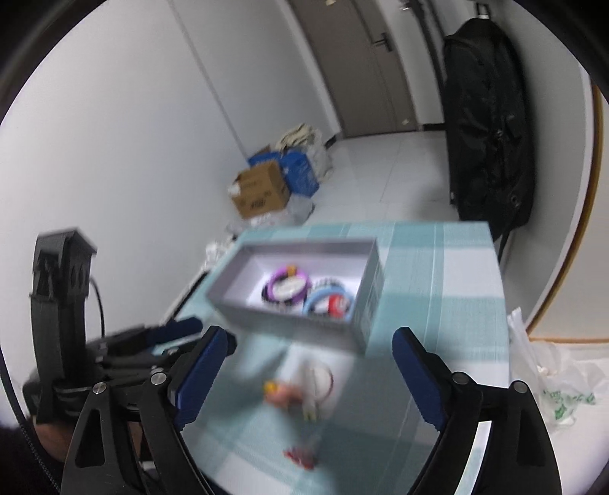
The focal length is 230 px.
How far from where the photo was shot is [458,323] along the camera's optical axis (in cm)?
18.5

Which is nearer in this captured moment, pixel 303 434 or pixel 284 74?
pixel 303 434

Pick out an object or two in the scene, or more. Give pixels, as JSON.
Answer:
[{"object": "plastic bag", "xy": [552, 381]}]

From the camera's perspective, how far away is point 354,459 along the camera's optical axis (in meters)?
0.133

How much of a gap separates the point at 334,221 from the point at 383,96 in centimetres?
165.2

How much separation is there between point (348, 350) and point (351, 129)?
8.366ft

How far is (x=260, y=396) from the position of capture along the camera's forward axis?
203mm

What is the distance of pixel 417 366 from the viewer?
7.9 cm

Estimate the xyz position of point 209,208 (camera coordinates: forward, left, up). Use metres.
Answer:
(1.128, 0.528, 0.293)

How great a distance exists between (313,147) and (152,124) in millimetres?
998

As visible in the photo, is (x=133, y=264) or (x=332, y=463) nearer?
(x=332, y=463)

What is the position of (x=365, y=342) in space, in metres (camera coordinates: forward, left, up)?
(0.200, -0.049, -0.070)

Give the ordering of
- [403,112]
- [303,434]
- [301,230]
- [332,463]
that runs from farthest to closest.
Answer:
[403,112], [301,230], [303,434], [332,463]

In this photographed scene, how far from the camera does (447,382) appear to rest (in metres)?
0.065

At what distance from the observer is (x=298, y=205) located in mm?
1223

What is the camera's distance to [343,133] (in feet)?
7.455

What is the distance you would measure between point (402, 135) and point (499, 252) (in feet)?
6.237

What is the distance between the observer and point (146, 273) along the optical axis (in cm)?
85.8
